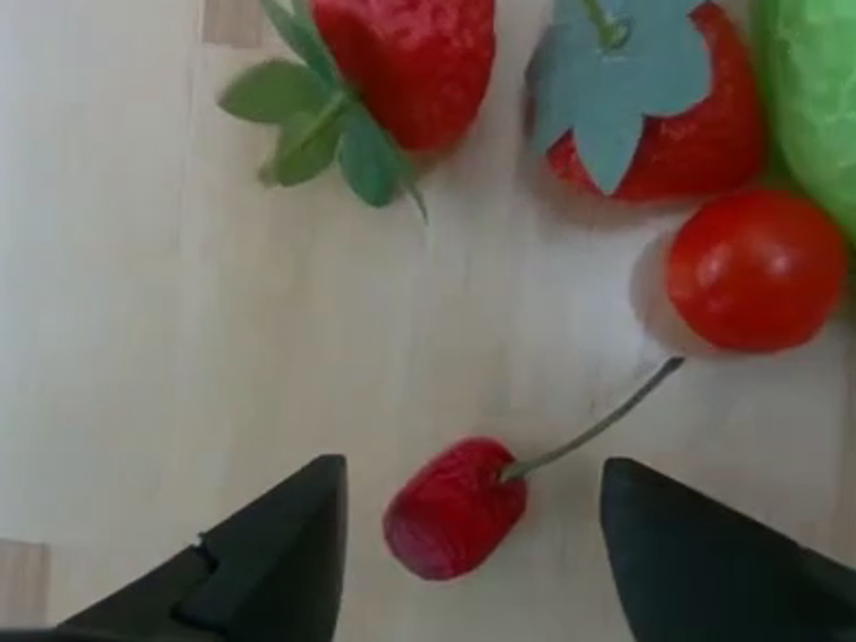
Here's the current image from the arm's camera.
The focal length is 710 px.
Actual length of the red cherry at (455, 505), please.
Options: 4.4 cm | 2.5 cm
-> 2.5 cm
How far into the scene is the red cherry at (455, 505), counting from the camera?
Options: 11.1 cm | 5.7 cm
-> 11.1 cm
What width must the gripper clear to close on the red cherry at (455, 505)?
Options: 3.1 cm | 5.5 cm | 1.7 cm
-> 1.7 cm
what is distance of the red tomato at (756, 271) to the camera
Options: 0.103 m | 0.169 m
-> 0.103 m
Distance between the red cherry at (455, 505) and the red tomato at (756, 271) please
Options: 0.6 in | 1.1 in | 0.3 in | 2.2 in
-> 2.2 in
